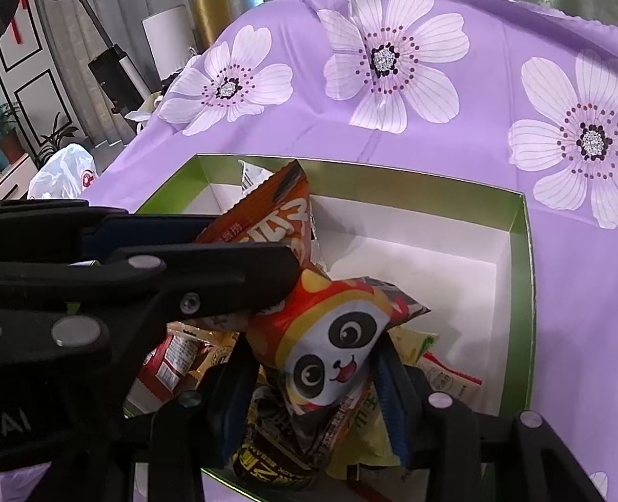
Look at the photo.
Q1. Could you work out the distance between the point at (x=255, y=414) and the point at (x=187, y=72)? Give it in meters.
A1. 0.607m

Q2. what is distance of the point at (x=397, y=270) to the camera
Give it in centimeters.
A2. 22.9cm

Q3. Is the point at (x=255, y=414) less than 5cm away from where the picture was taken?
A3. no

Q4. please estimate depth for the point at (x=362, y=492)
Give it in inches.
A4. 4.8in

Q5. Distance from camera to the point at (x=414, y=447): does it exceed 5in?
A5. no

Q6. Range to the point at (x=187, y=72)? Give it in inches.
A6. 19.8in

